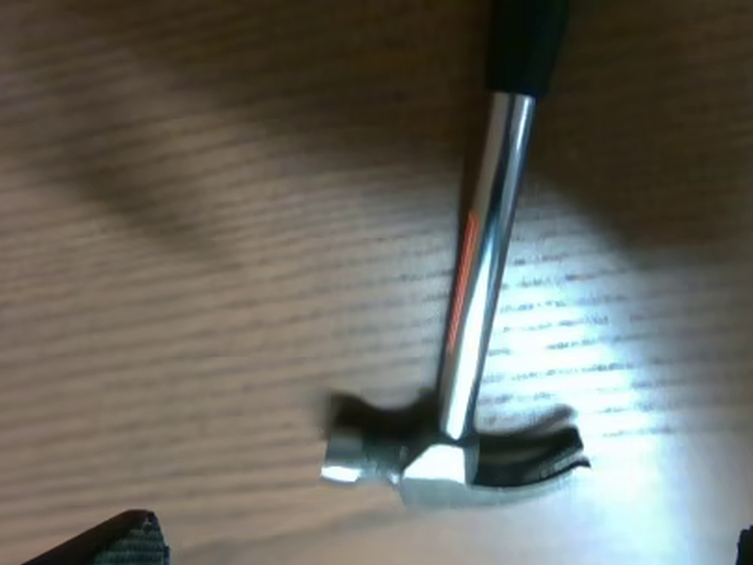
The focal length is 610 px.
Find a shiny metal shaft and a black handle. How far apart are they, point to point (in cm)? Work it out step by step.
Shiny metal shaft: pixel (510, 123), depth ≈ 12.2 cm
Black handle: pixel (517, 54), depth ≈ 11.4 cm
Gap across the image ≈ 1.0 cm
Depth gap = 12.2 − 11.4 = 0.8 cm
Distance = √(gap across the image² + depth gap²) = √(1.0² + 0.8²) = 1.3 cm
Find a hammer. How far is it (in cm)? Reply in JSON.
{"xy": [415, 446], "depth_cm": 15.4}
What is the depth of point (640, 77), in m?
0.125
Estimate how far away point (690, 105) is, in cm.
12.7
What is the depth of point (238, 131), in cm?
13.1
